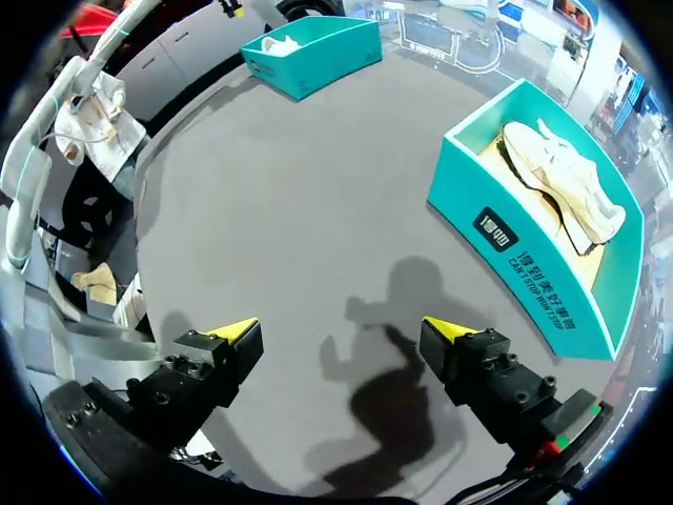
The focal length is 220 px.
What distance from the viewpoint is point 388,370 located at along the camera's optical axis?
0.853 feet

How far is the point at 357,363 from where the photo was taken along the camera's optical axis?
271 millimetres

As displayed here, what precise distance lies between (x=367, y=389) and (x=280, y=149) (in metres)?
0.46

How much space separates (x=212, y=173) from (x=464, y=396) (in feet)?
1.87

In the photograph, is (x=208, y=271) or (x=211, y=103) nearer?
(x=208, y=271)

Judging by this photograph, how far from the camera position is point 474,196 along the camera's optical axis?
0.710 ft

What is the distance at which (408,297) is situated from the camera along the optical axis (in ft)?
0.94

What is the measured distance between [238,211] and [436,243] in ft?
1.15

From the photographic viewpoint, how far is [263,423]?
257 mm

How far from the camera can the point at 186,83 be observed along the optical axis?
4.825 feet

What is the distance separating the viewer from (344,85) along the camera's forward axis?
468 mm

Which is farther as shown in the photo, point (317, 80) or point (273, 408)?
point (317, 80)

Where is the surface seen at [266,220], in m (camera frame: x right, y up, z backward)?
(-0.129, 0.038, -0.371)

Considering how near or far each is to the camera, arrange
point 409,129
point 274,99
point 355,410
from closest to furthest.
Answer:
point 355,410, point 409,129, point 274,99

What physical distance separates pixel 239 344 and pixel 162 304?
0.46m

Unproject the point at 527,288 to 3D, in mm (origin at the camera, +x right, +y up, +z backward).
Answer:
(244, -61, -212)

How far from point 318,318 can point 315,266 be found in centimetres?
7.6

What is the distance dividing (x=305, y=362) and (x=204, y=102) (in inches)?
37.32

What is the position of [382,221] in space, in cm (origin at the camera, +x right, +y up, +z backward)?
(6.1, 3.1, -33.0)

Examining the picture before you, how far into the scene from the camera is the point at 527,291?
0.21 m

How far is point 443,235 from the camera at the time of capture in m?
0.30

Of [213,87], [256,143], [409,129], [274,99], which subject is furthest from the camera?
[213,87]
